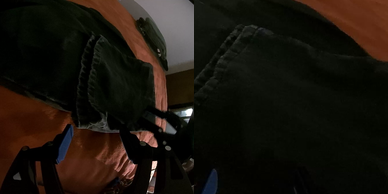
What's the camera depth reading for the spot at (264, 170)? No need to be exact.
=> 6 inches
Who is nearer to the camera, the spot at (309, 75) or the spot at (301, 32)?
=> the spot at (309, 75)
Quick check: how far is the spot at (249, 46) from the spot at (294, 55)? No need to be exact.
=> 2 inches
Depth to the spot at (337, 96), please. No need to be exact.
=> 8 inches
